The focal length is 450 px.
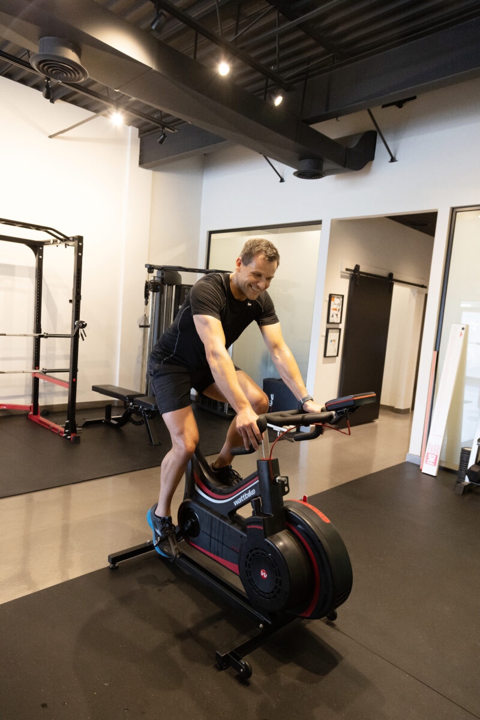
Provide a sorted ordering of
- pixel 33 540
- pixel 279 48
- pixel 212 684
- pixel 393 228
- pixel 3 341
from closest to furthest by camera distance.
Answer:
pixel 212 684, pixel 33 540, pixel 279 48, pixel 3 341, pixel 393 228

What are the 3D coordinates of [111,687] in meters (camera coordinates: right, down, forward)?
(-0.45, 1.14, 1.57)

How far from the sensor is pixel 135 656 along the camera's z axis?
172 cm

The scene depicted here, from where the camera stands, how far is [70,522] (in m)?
2.76

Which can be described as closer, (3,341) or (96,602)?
(96,602)

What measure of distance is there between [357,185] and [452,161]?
39.9 inches

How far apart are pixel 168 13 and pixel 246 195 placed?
2873mm

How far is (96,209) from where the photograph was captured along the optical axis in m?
5.68

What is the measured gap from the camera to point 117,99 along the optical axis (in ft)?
16.9

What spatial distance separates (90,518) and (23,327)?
10.5 feet

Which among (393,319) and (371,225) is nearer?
(371,225)

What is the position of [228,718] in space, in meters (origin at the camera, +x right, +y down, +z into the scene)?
(-0.04, 1.18, 1.49)

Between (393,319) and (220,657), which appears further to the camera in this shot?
(393,319)

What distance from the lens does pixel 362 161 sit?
4742mm

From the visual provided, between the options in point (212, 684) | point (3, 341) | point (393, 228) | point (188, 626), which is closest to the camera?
point (212, 684)

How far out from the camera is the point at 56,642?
1764 millimetres

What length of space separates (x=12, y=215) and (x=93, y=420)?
8.06 feet

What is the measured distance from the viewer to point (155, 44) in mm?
3127

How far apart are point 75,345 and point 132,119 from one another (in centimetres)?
316

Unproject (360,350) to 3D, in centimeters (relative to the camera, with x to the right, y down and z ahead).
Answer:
(162, -12, 607)

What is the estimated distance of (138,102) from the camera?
5238 mm

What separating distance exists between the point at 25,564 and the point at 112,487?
105 centimetres

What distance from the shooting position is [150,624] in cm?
191
